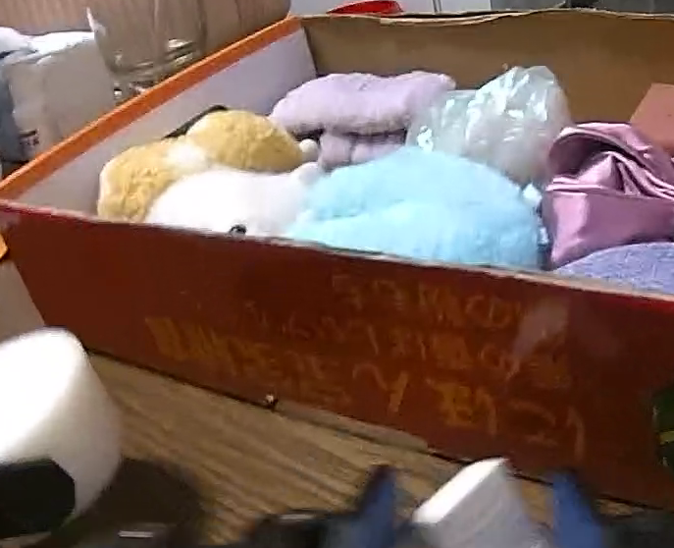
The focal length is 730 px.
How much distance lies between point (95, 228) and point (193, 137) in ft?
0.330

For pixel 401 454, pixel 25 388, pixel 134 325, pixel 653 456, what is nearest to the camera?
pixel 653 456

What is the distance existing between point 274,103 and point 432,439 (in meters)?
0.262

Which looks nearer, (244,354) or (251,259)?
(251,259)

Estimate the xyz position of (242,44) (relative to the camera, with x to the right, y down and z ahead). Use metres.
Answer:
(-0.054, -0.124, 0.384)

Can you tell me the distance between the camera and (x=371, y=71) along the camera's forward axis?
1.344 feet

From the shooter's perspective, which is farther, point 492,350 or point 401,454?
point 401,454

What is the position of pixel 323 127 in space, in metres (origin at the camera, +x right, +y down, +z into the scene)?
(-0.008, -0.074, 0.364)

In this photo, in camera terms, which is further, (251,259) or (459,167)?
(459,167)

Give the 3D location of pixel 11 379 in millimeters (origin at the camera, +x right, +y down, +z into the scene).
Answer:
(-93, 28, 190)

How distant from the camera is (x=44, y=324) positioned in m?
0.326

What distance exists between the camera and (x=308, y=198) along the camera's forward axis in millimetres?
264

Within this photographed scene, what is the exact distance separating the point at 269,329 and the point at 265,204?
0.069 m

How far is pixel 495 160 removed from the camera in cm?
26.7

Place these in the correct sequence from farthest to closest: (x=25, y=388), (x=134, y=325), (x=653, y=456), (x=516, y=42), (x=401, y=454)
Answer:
(x=516, y=42)
(x=134, y=325)
(x=401, y=454)
(x=25, y=388)
(x=653, y=456)

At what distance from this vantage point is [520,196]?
0.243 meters

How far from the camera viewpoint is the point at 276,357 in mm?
215

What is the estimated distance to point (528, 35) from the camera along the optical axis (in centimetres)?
34.7

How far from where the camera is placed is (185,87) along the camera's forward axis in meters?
0.358

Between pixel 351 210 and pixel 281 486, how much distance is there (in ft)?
0.314

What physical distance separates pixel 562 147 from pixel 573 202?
0.096 ft

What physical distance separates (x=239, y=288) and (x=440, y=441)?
0.228 feet

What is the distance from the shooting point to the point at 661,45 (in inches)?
12.18
